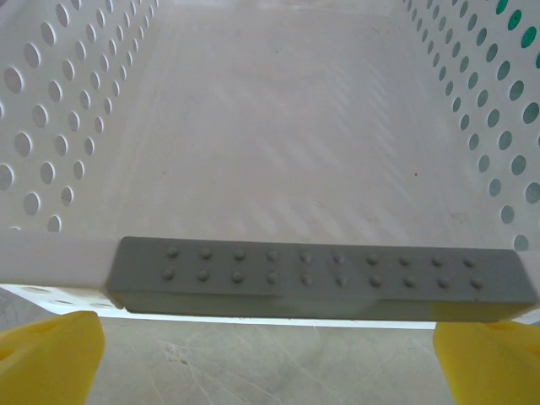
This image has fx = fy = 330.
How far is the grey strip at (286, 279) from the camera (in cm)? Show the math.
Real size ≈ 8.4 cm
Opposite edges: (109, 274), (534, 288)
Apparent size = √((534 − 109)² + (288 − 274)²) = 425 px
Depth = focal length × real size / apparent size = 330 × 8.4 / 425 = 6.5 cm
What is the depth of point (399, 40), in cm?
25.2
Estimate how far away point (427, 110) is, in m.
0.207
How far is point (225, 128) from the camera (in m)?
0.195
